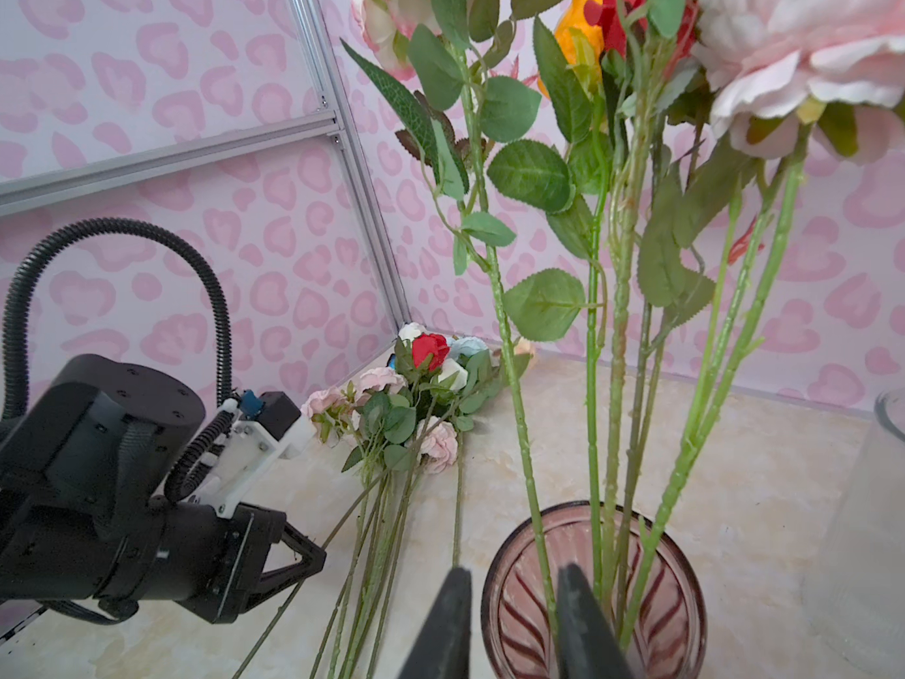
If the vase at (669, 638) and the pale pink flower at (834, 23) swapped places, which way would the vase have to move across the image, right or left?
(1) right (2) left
1
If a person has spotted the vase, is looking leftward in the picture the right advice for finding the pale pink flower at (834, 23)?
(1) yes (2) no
2
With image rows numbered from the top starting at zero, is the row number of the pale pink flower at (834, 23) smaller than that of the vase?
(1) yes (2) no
1
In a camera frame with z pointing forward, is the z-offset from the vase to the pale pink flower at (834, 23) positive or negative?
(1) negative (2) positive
1
